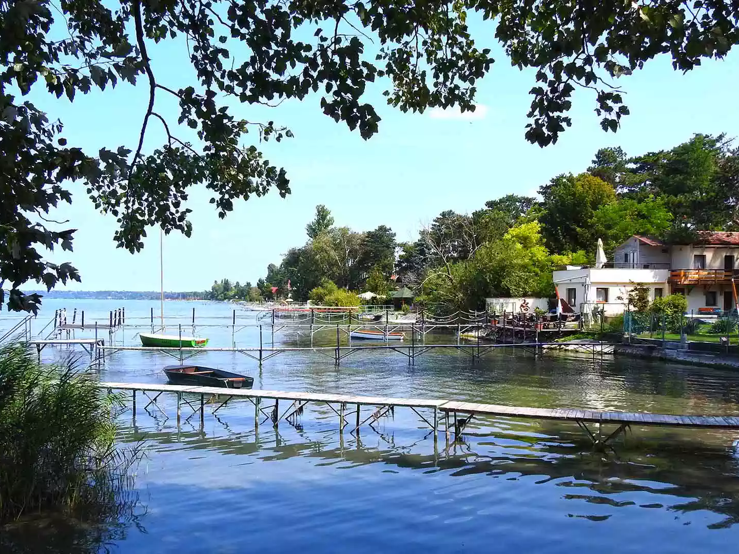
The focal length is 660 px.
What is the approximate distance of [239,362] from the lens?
104 ft

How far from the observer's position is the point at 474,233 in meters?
63.9

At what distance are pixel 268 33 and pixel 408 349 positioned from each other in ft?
106

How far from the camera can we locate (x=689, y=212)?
44.2 meters

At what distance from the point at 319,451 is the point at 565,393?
1096cm

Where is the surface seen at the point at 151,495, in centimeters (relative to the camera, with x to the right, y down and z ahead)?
(-314, 316, 943)

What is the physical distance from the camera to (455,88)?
7.48m

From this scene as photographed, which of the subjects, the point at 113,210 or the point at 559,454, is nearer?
the point at 113,210

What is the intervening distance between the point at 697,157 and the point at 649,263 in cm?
1219

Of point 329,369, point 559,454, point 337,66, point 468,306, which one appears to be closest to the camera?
point 337,66

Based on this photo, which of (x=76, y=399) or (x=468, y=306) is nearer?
(x=76, y=399)

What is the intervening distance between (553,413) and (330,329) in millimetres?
44685

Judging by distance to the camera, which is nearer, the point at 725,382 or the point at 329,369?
the point at 725,382

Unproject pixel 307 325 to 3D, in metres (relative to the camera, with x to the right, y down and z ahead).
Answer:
(-5.73, 4.45, 60.19)

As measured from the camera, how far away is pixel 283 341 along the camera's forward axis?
45746mm

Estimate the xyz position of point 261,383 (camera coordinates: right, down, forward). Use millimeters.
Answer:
(-3987, 3947, 24184)

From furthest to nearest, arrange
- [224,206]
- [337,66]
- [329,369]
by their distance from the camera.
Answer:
[329,369] > [224,206] > [337,66]

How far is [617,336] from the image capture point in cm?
3505

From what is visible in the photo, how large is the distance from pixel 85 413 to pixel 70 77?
5.41 meters

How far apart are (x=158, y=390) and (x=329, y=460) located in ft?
19.5

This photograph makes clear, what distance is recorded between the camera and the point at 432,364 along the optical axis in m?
31.0

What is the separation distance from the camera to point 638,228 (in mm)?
53101

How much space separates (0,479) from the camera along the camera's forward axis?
25.7 ft
